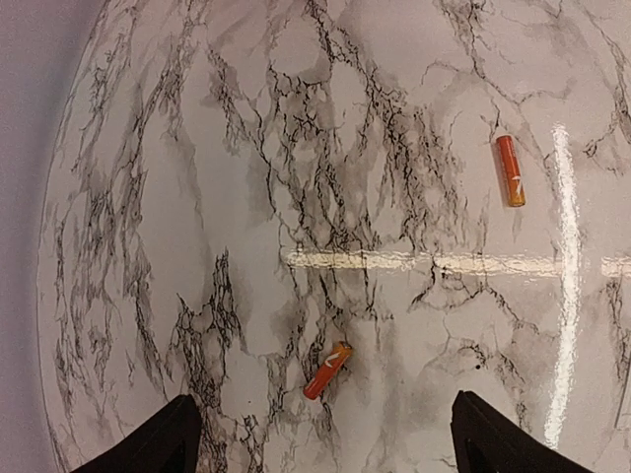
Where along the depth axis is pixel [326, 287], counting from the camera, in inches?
8.2 inches
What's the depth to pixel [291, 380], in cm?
21.0 centimeters
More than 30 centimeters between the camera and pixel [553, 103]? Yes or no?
no
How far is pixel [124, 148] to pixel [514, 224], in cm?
34.3 centimeters
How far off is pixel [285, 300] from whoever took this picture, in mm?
216 millimeters
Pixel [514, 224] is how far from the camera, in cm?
17.7 centimeters
